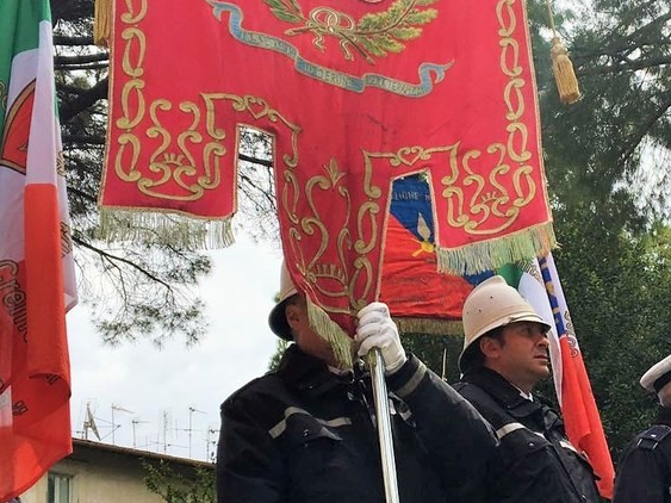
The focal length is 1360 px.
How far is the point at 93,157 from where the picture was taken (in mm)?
9789

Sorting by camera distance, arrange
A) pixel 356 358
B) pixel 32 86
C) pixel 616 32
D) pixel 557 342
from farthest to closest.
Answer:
pixel 616 32 > pixel 557 342 > pixel 32 86 > pixel 356 358

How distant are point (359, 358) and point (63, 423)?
1.00 meters

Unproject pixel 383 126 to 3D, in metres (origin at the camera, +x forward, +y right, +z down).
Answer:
(4.01, 0.14, -0.36)

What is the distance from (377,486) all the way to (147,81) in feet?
4.03

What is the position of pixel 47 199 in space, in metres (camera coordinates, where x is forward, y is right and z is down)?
(4.30, -0.88, -0.16)

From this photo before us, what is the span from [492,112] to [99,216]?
1.31 m

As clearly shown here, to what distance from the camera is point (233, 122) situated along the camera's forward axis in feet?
12.3

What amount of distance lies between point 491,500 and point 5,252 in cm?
167

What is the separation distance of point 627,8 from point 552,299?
8.01 meters

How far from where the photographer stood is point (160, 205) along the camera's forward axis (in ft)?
11.8

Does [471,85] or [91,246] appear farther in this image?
[91,246]

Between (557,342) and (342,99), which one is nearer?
(342,99)

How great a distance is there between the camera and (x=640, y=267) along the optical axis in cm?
1501

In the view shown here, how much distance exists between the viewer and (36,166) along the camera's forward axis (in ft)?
14.4

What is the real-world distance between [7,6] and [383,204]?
5.71 ft

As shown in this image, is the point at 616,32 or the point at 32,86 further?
the point at 616,32

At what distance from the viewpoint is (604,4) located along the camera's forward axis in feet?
45.6

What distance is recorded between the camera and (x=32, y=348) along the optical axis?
159 inches

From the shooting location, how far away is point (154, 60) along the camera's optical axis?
371 cm

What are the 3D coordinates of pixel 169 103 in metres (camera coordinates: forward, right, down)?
(3.68, -0.44, -0.39)

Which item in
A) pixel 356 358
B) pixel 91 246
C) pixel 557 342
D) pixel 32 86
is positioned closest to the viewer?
pixel 356 358

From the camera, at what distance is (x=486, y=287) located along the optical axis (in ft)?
14.3
